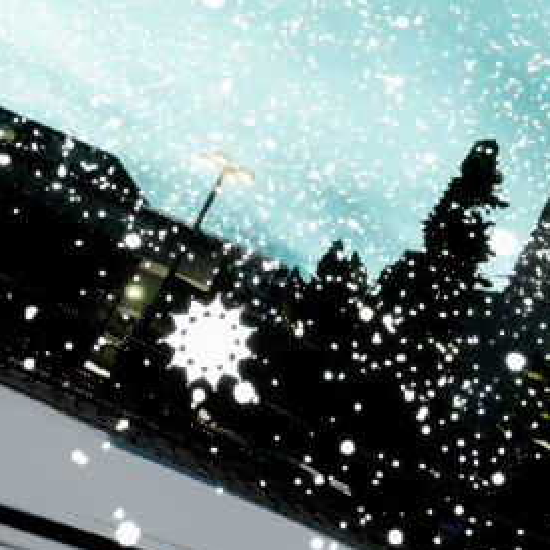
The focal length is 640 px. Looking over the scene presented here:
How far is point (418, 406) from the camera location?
883 inches

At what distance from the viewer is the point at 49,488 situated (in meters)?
8.20

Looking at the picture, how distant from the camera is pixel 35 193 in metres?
32.9

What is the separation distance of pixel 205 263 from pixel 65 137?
43.8 feet

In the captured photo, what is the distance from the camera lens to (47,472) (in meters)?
8.84

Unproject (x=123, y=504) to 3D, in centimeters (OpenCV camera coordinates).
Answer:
(-217, 327, 919)

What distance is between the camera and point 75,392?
15.7 meters

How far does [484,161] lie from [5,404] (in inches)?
1149

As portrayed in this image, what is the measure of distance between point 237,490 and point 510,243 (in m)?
13.9

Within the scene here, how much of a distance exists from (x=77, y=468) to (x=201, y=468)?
617cm

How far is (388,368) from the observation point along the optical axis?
1289 inches

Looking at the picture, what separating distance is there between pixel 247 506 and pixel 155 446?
3.22 m

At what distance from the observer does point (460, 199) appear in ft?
114

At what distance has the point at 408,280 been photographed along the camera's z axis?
34747 mm

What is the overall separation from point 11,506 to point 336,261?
24616mm

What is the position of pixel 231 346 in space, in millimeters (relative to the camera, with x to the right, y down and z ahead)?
(-74, 118, 1073)

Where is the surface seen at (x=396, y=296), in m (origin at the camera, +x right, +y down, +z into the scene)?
(6.67, 1.14, 35.92)

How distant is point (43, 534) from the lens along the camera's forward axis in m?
7.23
